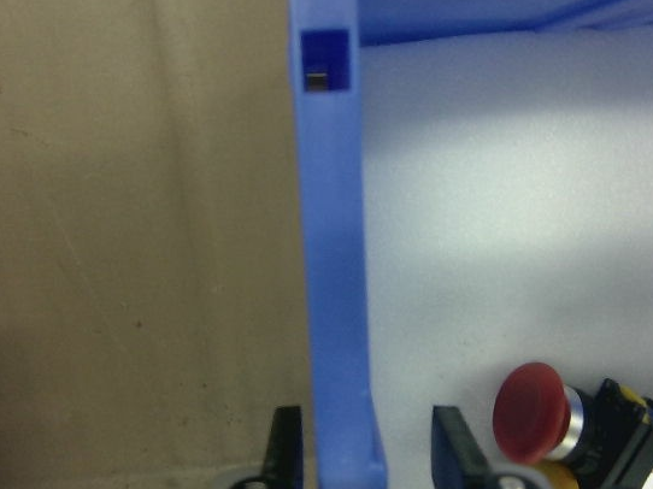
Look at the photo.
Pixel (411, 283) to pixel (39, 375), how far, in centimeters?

17.2 cm

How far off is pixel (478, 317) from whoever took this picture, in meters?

0.235 m

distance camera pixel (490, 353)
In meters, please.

0.239 m

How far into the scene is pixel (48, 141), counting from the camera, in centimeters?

22.7 cm

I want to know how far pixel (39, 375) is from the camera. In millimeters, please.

252 mm

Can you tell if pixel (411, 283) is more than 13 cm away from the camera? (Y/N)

Y

